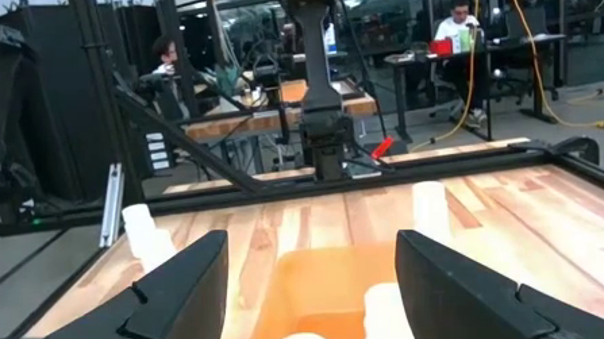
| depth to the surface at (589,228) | 51.6 cm |
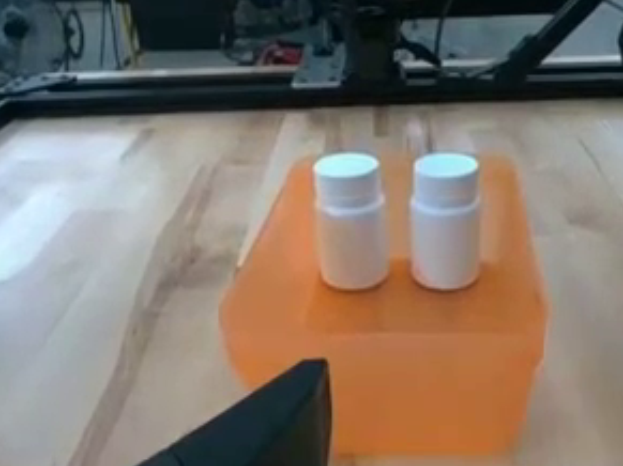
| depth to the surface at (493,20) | 94.4 cm |
